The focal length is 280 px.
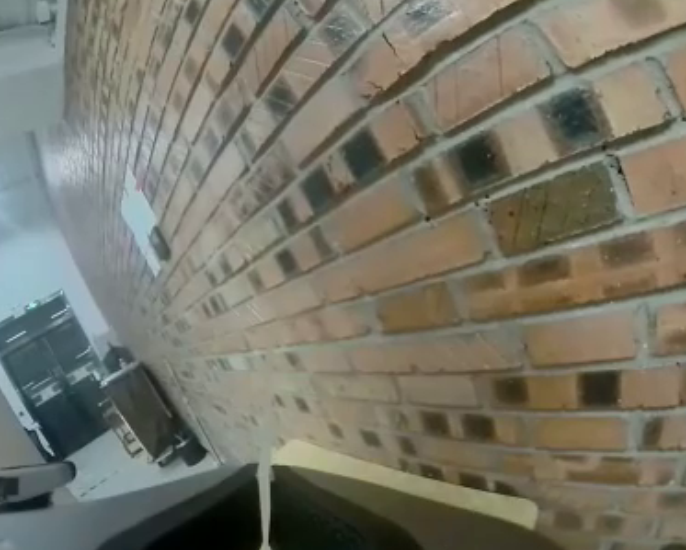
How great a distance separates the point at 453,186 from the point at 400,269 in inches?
4.27

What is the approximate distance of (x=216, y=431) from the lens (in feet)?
4.464

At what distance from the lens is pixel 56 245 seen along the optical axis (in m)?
3.604

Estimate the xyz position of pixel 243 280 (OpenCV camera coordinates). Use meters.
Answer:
(-0.198, 0.007, 0.537)

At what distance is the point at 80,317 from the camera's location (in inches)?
146.98

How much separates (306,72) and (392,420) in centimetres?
50.5

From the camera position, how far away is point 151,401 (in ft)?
6.733

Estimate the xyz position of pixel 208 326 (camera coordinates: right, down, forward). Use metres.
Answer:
(-0.396, 0.146, 0.747)

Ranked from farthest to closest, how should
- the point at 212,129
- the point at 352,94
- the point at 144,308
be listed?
1. the point at 144,308
2. the point at 212,129
3. the point at 352,94

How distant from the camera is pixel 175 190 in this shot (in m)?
0.560

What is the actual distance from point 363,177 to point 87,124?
3.910ft

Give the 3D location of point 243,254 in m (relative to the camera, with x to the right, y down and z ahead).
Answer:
(-0.183, -0.042, 0.503)

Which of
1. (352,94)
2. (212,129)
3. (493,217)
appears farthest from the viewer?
(212,129)

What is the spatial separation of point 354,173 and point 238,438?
126.2 centimetres

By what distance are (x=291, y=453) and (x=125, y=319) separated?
6.700 ft

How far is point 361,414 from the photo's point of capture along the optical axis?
1.556ft

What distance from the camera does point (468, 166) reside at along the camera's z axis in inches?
10.06

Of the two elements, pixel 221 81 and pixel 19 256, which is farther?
pixel 19 256

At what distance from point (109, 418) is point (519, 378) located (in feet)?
12.610

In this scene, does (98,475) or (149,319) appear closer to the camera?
(149,319)

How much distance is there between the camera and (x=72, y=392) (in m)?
3.287

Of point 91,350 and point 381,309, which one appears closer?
point 381,309

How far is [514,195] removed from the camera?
24.2 centimetres
